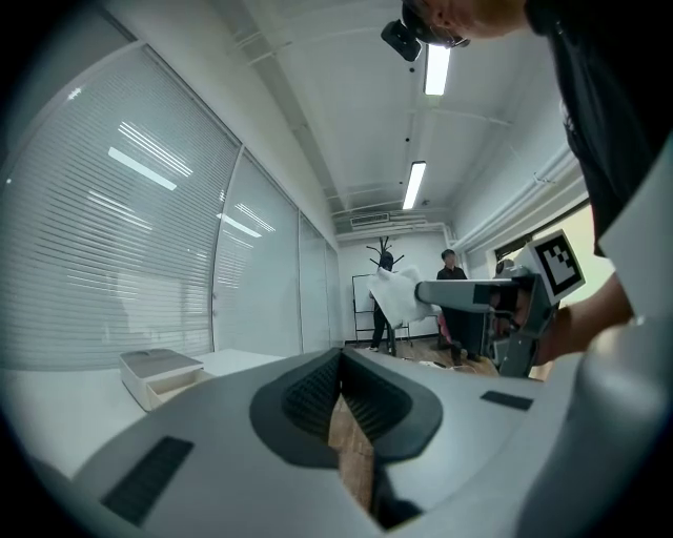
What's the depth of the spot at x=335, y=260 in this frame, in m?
3.834
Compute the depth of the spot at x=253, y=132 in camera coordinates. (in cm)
111.3
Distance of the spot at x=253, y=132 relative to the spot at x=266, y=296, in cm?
152.7
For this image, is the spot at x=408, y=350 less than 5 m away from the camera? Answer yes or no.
yes
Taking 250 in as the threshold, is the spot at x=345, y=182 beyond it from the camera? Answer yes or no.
no
